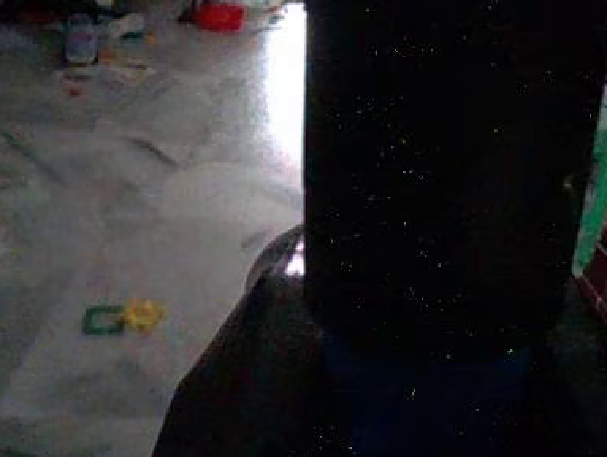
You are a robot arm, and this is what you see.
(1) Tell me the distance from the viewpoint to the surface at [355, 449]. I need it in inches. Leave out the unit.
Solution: 2.6
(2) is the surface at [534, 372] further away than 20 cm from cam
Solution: no
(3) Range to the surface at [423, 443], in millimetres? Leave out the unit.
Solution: 64
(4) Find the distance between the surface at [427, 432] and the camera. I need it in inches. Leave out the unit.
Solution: 2.5
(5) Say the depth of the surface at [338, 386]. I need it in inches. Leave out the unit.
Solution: 2.5
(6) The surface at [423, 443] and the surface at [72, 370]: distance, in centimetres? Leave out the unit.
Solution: 111.9
